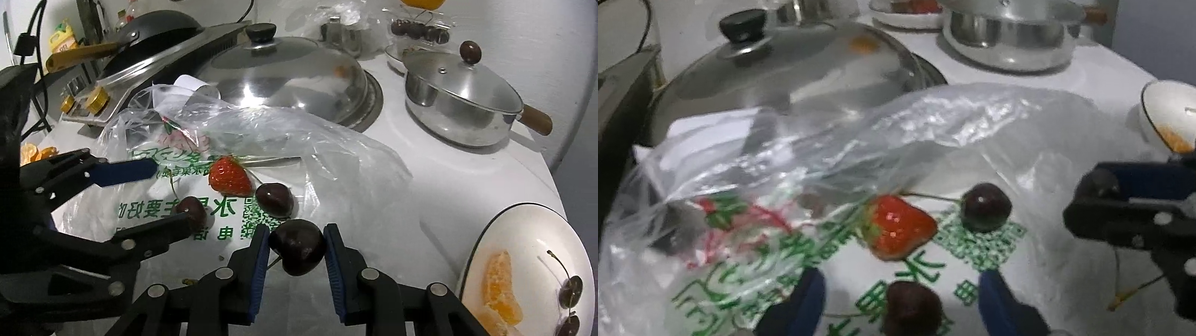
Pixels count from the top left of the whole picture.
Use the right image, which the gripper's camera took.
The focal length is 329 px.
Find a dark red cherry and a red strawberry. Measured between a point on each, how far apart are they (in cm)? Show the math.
Dark red cherry: at (914, 311), depth ≈ 13.0 cm
Red strawberry: at (899, 226), depth ≈ 15.7 cm
Difference across the image ≈ 3.3 cm
Depth difference = 15.7 − 13.0 = 2.7 cm
Total distance = √(difference across the image² + depth difference²) = √(3.3² + 2.7²) = 4.3 cm
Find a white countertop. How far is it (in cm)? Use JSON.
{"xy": [1089, 73], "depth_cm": 30.8}
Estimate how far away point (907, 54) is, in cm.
28.3
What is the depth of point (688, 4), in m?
0.368
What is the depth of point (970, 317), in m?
0.146
